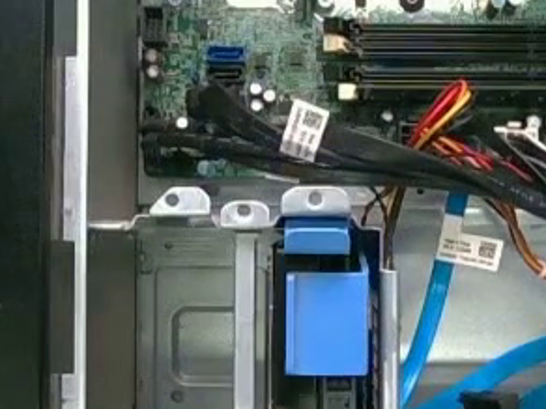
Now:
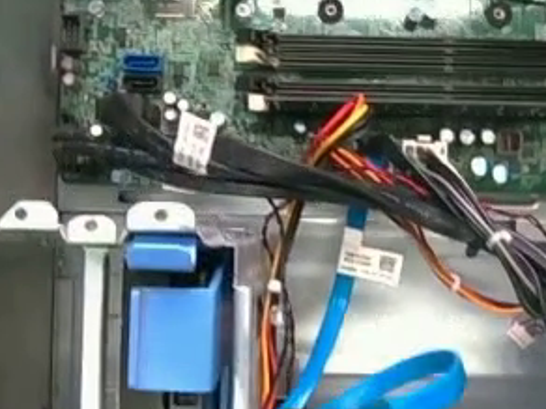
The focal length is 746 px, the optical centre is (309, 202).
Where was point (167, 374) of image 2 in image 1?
[323, 359]
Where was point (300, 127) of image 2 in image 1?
[387, 116]
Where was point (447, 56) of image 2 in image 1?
[531, 43]
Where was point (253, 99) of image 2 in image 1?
[343, 88]
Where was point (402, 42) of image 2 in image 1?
[486, 29]
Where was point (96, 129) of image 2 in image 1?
[182, 122]
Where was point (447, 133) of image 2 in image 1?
[534, 119]
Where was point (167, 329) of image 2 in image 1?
[320, 313]
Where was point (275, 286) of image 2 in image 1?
hidden
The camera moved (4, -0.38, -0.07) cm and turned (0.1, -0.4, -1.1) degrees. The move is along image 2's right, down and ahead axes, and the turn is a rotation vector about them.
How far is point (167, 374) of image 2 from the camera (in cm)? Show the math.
Same point in image 1: (323, 359)
Lens distortion: small
Corrected for the turn = (323, 359) rotated by (-0.1, 0.4, 1.1) degrees = (325, 361)
Parallax in x = 325 - 167 = 158 px
Pixels from centre = 325 - 309 = 16 px
Depth = (focal length · move right - pixels from centre · move ahead) / parallax = (746 · 4 - 16 · (-0.07)) / 158 = (2984 - (-1.12)) / 158 = 2985.12 / 158 = 18.9 cm
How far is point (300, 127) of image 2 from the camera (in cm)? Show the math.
Same point in image 1: (387, 116)
Lens distortion: small
Corrected for the turn = (387, 116) rotated by (-0.1, 0.4, 1.1) degrees = (394, 119)
Parallax in x = 394 - 300 = 94 px
Pixels from centre = 394 - 309 = 85 px
Depth = (focal length · move right - pixels from centre · move ahead) / parallax = (746 · 4 - 85 · (-0.07)) / 94 = (2984 - (-5.95)) / 94 = 2989.95 / 94 = 31.8 cm
